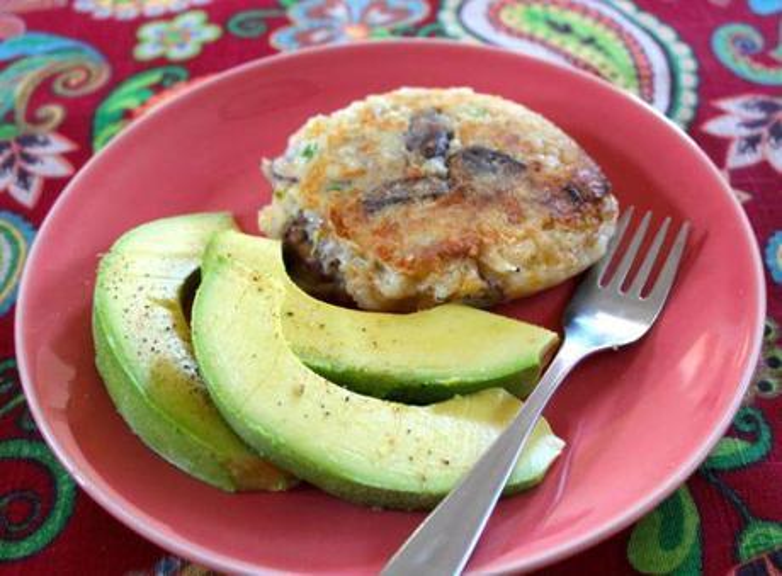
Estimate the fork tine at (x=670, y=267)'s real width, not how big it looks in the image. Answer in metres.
0.004 meters.
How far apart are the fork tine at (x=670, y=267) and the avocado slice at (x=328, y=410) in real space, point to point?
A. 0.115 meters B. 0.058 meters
A
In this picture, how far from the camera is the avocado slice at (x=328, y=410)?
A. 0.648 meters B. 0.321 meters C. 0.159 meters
B
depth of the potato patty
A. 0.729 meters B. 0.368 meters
B
